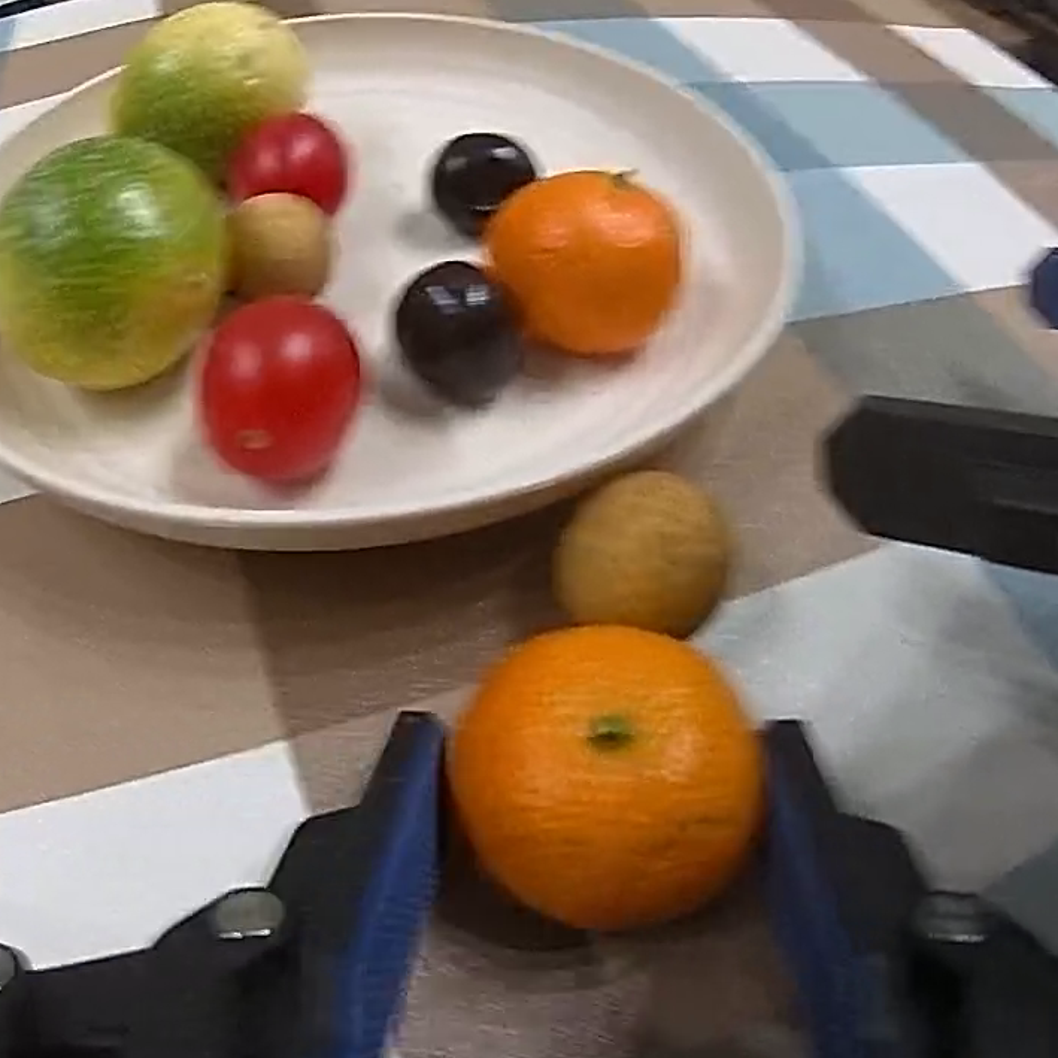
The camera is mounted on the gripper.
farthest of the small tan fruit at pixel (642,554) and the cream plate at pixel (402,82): cream plate
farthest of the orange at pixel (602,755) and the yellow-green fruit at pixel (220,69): yellow-green fruit
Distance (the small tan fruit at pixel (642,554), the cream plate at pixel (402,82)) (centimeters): 21.7
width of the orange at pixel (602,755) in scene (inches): 1.5
